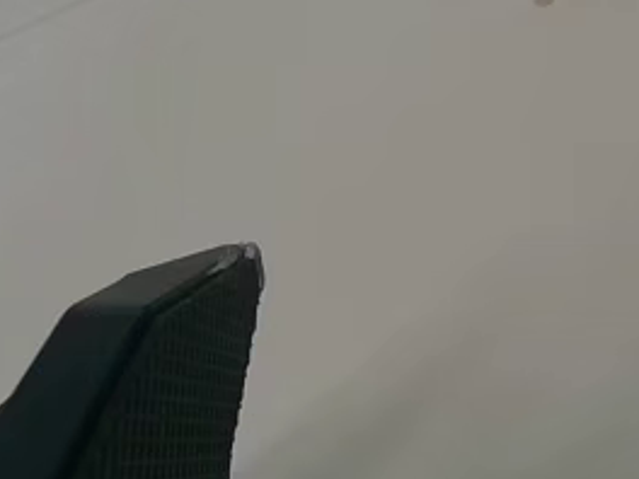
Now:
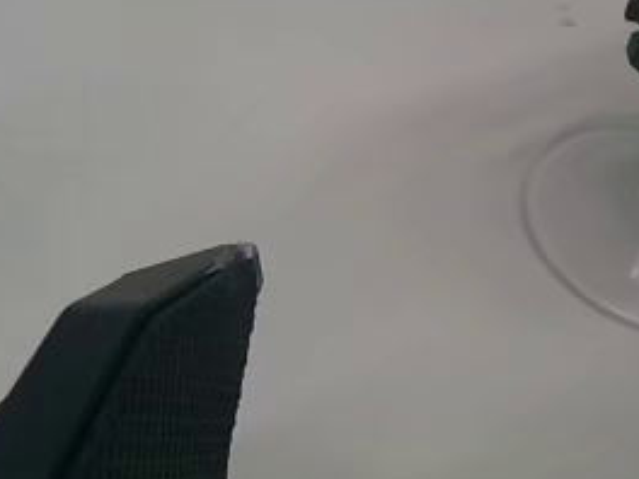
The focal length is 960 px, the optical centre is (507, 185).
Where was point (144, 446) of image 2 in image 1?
on the gripper
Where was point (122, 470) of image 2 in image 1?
on the gripper
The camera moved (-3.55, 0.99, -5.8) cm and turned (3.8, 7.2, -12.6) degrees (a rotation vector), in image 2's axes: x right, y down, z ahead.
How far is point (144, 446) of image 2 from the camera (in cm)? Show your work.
Match in image 1: it moves with the camera, so can't triangulate
Estimated depth ≈ 7.2 cm
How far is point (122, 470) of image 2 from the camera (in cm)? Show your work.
Match in image 1: it moves with the camera, so can't triangulate
Estimated depth ≈ 6.8 cm
